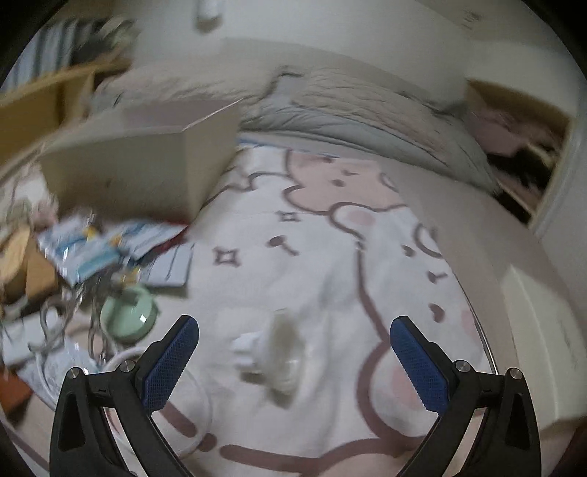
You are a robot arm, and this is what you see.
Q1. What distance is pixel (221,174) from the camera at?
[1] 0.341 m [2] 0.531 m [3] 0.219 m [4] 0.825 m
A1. 1

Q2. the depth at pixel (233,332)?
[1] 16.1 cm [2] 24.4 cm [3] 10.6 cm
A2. 1

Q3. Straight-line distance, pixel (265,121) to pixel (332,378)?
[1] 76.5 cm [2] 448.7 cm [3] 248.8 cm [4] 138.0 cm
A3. 1

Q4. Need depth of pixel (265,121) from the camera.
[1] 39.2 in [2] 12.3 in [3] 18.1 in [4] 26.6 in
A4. 4

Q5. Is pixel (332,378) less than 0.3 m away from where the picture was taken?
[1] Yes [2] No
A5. 1

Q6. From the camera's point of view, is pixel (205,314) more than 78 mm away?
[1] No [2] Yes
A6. 2

